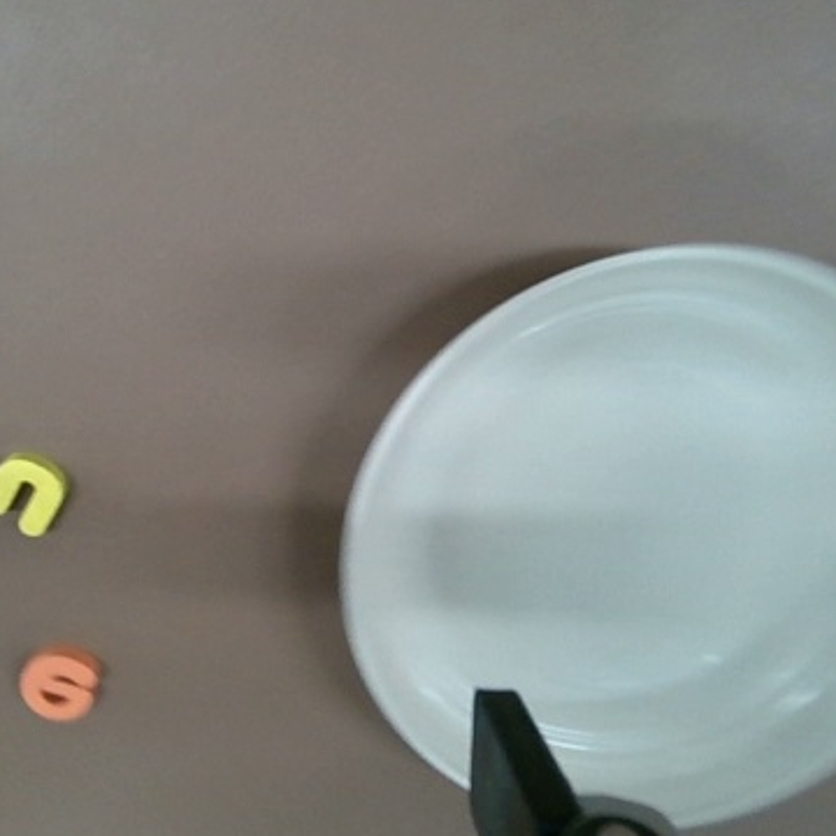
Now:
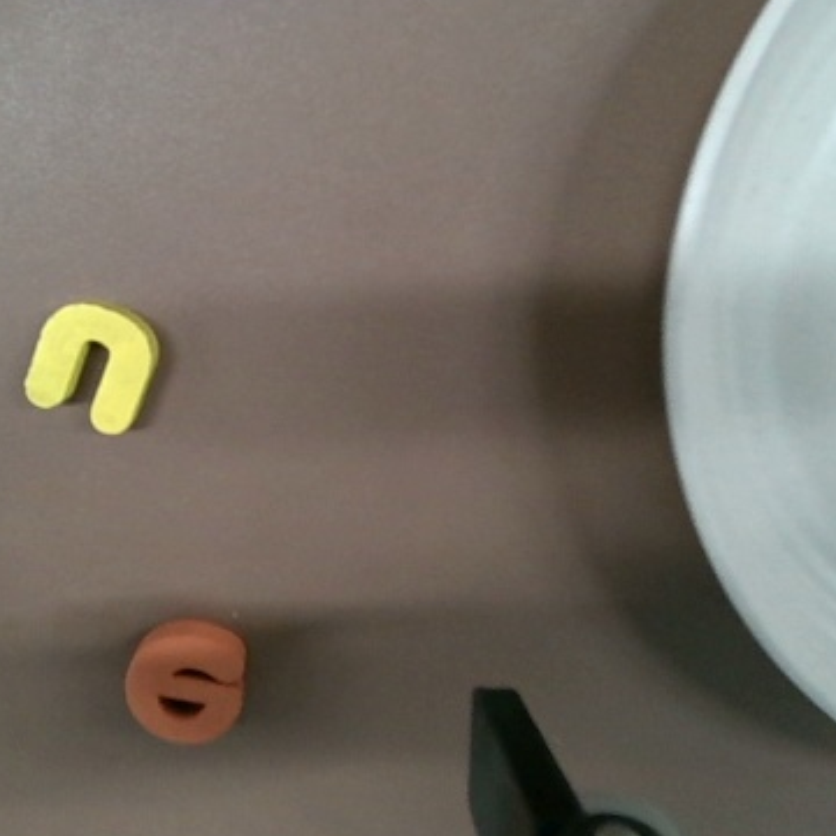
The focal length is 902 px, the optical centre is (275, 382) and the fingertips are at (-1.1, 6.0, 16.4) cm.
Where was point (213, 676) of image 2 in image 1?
[77, 682]
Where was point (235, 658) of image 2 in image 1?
[92, 673]
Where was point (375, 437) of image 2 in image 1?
[191, 561]
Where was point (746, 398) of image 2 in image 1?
[399, 594]
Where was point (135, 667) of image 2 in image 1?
[28, 670]
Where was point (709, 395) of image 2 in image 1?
[368, 598]
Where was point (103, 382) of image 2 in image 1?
[30, 505]
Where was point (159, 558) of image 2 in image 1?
[51, 607]
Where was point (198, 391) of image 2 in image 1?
[88, 515]
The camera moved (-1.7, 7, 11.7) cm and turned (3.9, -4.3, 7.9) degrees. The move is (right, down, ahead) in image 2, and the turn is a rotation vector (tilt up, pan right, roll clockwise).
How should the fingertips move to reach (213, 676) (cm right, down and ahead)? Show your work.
Same point in image 1: (77, 682)
Lens distortion: small
Corrected for the turn = (77, 682) rotated by (-3.9, 4.3, -7.9) degrees = (190, 768)
Disparity in y = 768 - 676 = 92 px
Pixels from centre = 768 - 382 = 386 px
Depth = (focal length × move down - pixels from centre × move ahead) / disparity = (902 × 7 - 386 × 11.7) / 92 = (6314 - 4516.2) / 92 = 1797.8 / 92 = 19.5 cm
Right of the camera = (x - centre x) × depth / focal length = (213 - 275) × 19.5 / 902 = -1.3 cm
Down from the camera = (y - centre y) × depth / focal length = (676 - 382) × 19.5 / 902 = 6.4 cm
From the fingertips = (right, down, depth) - fingertips = (-1.3, 6.4, 19.5) - (-1.1, 6.0, 16.4) = (-0.2, 0.4, 3.1) cm
Between the fingers? no
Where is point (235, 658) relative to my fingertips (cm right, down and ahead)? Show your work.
Same point in image 1: (92, 673)
Lens distortion: small
Corrected for the turn = (92, 673) rotated by (-3.9, 4.3, -7.9) degrees = (204, 757)
Disparity in y = 757 - 658 = 99 px
Pixels from centre = 757 - 382 = 375 px
Depth = (focal length × move down - pixels from centre × move ahead) / disparity = (902 × 7 - 375 × 11.7) / 99 = (6314 - 4387.5) / 99 = 1926.5 / 99 = 19.5 cm
Right of the camera = (x - centre x) × depth / focal length = (235 - 275) × 19.5 / 902 = -0.9 cm
Down from the camera = (y - centre y) × depth / focal length = (658 - 382) × 19.5 / 902 = 6.0 cm
From the fingertips = (right, down, depth) - fingertips = (-0.9, 6.0, 19.5) - (-1.1, 6.0, 16.4) = (0.2, 0.0, 3.1) cm
Between the fingers? no
